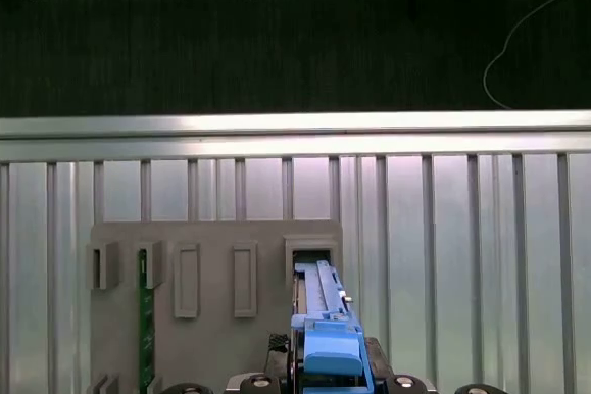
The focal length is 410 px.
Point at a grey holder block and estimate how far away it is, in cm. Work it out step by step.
Pixel: (243, 250)
Endpoints: (244, 243), (245, 316)
Size in pixels = √((245 − 244)² + (316 − 243)²) = 73 px
Actual size ≈ 5.8 cm
Depth = focal length × actual size ÷ size in pixels = 410 × 5.8 ÷ 73 = 32.6 cm
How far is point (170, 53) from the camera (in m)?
1.129
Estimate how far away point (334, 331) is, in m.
0.136
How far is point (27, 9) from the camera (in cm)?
112.0
